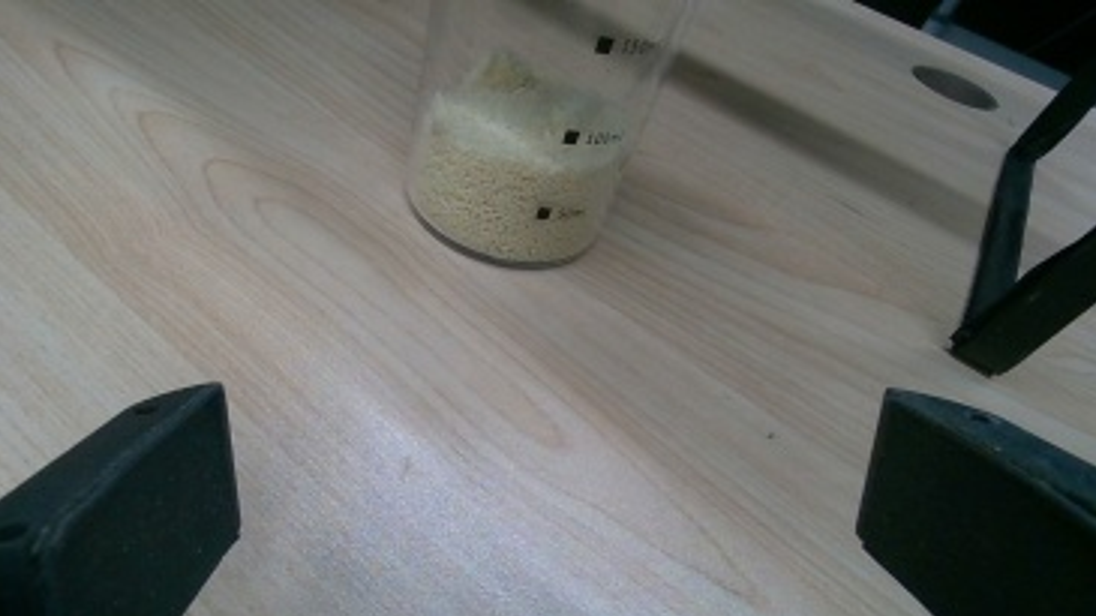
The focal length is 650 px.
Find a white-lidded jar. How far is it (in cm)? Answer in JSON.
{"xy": [544, 67], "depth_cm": 13.9}
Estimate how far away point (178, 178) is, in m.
0.172
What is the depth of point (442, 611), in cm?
11.2
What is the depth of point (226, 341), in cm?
14.1
